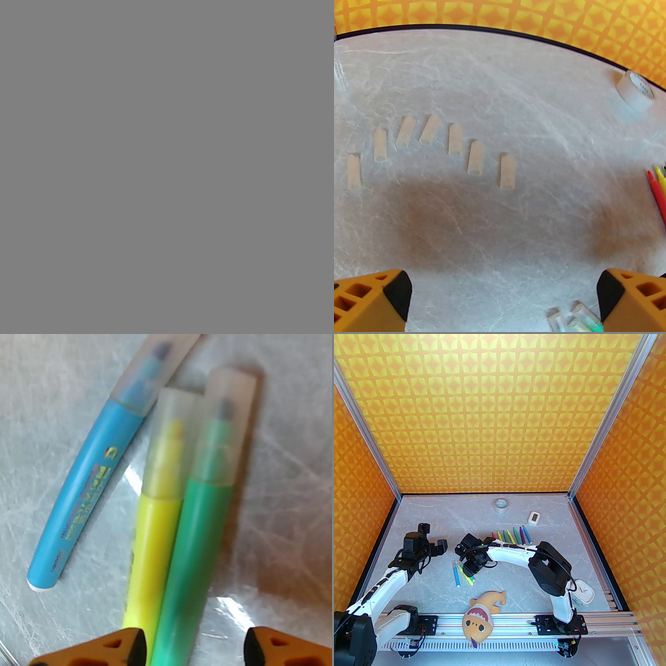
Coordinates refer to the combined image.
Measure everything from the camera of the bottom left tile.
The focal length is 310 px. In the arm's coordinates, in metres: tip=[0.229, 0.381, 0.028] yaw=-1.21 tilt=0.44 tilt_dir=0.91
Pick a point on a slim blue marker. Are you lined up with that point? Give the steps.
Slim blue marker: at (85, 499)
Where the gripper would land: (203, 608)
Error right in the image: about -0.046 m
Error up in the image: about 0.040 m
Image right, in the arm's axes = (cos(yaw), sin(yaw)) = (cos(-1.21), sin(-1.21)) = (0.353, -0.936)
Image up, in the arm's axes = (-sin(yaw), cos(yaw)) = (0.936, 0.353)
Move = error right * image right + error up * image up = -0.046 * (0.353, -0.936) + 0.040 * (0.936, 0.353) = (0.021, 0.057) m
Goal = tip + move = (0.229, 0.381) + (0.021, 0.057) = (0.250, 0.438) m
Distance to move = sqrt(0.021^2 + 0.057^2) = 0.061 m
Lined up (within 0.02 m)? 0.061 >= 0.02, so no
